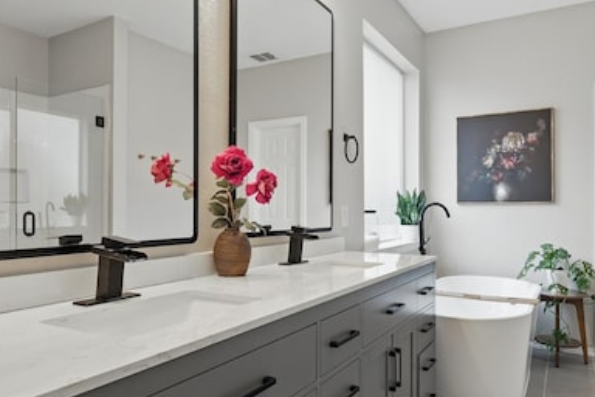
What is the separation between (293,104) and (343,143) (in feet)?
1.72

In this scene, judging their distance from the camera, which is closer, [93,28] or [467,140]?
[93,28]

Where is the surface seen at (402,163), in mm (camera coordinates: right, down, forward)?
(942, -310, 4015)

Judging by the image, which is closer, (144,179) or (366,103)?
(144,179)

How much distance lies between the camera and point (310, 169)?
229 cm

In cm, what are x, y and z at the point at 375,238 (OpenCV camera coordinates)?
(56, 28, 317)

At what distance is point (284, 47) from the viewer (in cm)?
212

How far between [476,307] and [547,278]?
1.08 meters

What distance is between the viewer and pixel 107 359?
751 millimetres

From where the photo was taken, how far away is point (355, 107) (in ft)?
9.02

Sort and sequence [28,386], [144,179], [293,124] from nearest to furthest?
[28,386] → [144,179] → [293,124]

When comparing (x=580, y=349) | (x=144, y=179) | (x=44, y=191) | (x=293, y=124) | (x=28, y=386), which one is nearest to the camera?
(x=28, y=386)

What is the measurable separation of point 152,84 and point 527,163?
314 centimetres

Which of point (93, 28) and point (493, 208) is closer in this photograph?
point (93, 28)

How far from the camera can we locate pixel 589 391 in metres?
2.69

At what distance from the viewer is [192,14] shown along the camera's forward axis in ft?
5.45

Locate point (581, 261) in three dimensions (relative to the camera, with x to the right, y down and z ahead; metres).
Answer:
(2.22, 0.49, 3.37)

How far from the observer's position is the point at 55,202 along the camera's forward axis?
1236 mm

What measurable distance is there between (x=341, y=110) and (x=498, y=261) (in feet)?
6.90

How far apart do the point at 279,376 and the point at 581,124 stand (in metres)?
3.41

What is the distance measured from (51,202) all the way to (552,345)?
3.34 meters

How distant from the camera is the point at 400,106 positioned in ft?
13.2

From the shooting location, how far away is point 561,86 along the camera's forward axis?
138 inches
